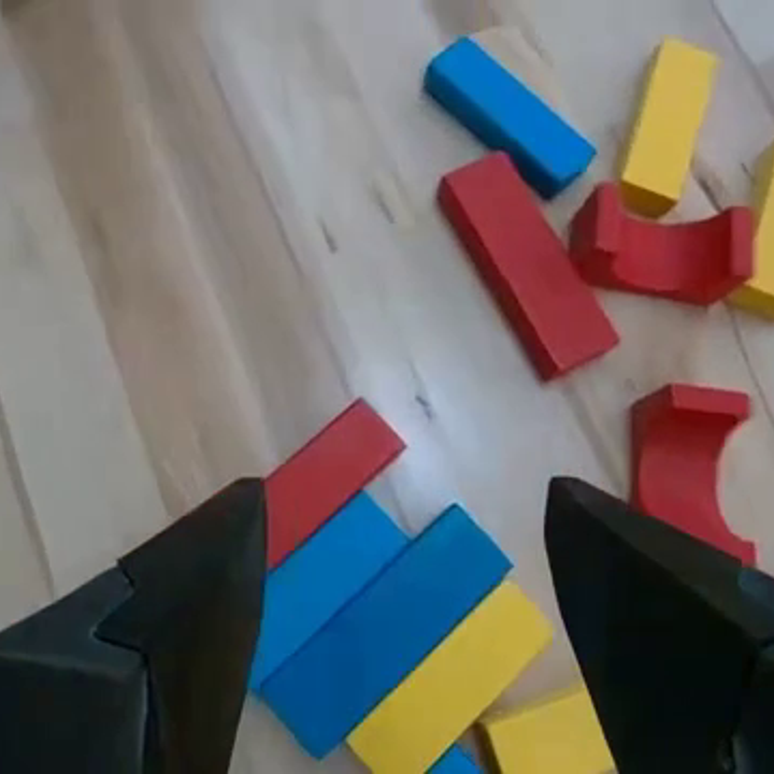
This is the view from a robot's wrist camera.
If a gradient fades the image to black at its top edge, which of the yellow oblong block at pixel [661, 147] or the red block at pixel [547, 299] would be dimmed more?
the yellow oblong block
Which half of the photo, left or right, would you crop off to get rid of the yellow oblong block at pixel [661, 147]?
right
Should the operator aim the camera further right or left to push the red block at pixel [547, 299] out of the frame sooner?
left
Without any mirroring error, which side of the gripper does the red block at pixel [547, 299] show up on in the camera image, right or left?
right
